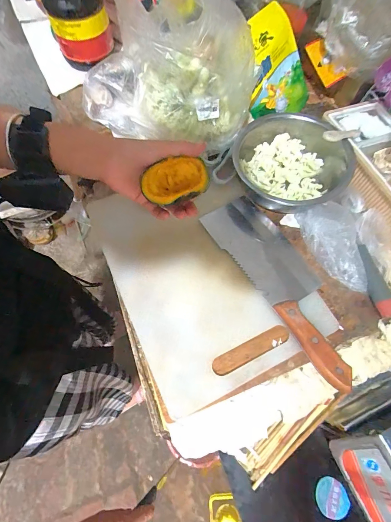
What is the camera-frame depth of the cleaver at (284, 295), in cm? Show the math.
Edge pixels: (210, 212), (351, 389)
True span parallel to the image plane ≈ 32.7 cm
Apparent span = √((351 − 210)² + (389 − 212)²) = 226 px
Focal length ≈ 270 px
Distance = focal length × true span ÷ apparent span = 270 × 32.7 ÷ 226 = 39.1 cm
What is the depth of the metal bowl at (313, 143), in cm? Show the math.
Edge pixels: (232, 162), (356, 162)
True span parallel to the image plane ≈ 20.3 cm
Apparent span = 356 − 232 = 124 px
Distance = focal length × true span ÷ apparent span = 270 × 20.3 ÷ 124 = 44.2 cm
